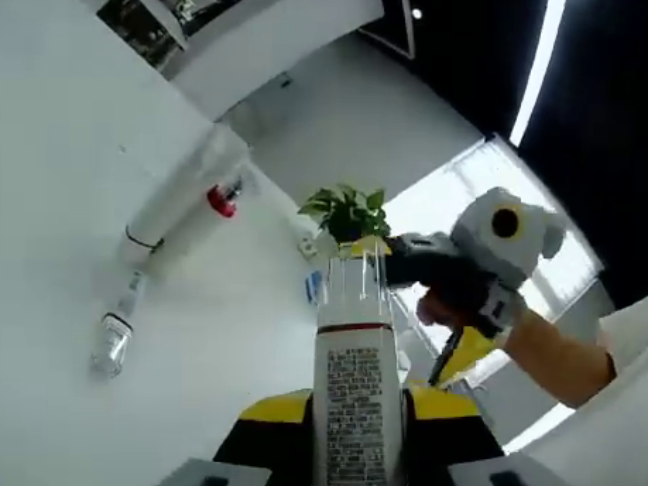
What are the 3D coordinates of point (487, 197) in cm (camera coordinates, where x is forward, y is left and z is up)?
(20.8, -12.8, 3.8)

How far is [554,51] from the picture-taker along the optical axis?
3.585ft

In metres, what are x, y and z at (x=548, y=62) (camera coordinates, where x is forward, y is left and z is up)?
(1.190, -1.335, 1.148)

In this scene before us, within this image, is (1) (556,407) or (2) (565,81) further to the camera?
(1) (556,407)

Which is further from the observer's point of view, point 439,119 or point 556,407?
point 439,119

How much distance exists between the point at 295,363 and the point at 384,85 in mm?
3212

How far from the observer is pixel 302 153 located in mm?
2965

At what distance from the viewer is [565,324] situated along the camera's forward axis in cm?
194.0

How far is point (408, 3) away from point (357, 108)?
50.35 inches

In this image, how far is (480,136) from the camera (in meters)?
2.540

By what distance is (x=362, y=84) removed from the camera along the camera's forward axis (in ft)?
9.872

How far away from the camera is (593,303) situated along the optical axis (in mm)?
1886

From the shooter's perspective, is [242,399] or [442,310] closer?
[442,310]

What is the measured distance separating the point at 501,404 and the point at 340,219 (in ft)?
7.237

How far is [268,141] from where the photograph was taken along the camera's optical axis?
3.101 meters

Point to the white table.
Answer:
[16, 291]

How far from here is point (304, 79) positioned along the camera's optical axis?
10.519 feet

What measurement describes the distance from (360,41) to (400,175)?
2.080 metres

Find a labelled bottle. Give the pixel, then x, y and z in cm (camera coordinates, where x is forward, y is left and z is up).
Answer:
[359,440], at (7.4, -0.9, -5.8)
